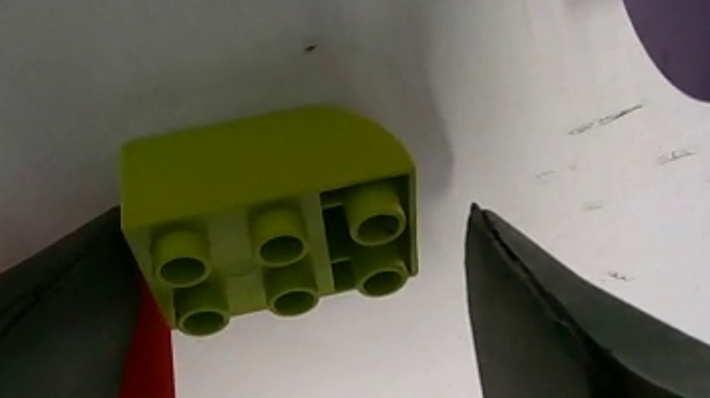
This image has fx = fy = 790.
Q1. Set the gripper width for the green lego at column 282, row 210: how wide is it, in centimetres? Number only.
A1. 4.6

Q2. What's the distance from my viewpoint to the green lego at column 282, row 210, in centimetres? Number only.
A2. 12.3

